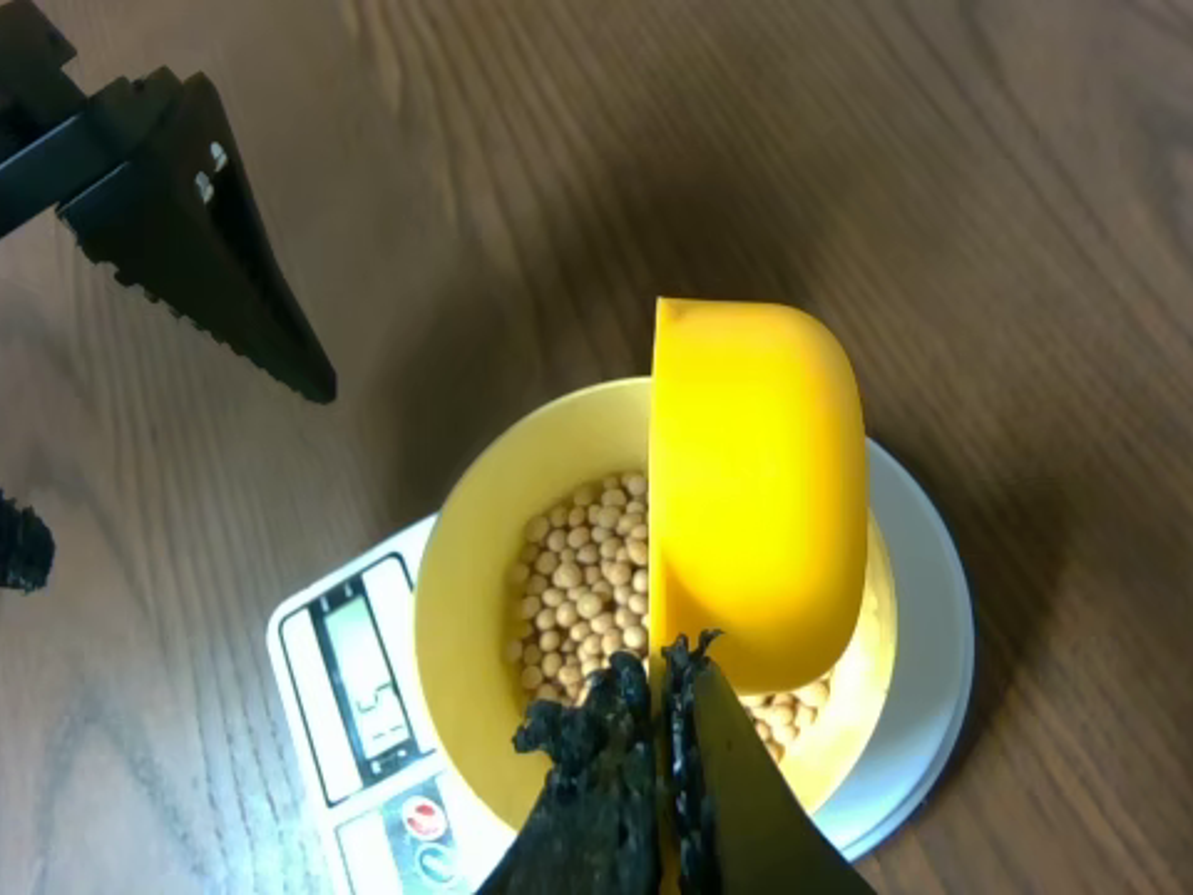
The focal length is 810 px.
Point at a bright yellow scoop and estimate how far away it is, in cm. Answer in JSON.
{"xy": [754, 451], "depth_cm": 11.5}
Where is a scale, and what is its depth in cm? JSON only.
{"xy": [411, 836], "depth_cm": 24.9}
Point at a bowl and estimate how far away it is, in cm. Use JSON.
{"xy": [577, 443], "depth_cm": 22.5}
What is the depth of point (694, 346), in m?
0.123
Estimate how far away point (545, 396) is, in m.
0.312
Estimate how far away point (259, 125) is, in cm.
39.4
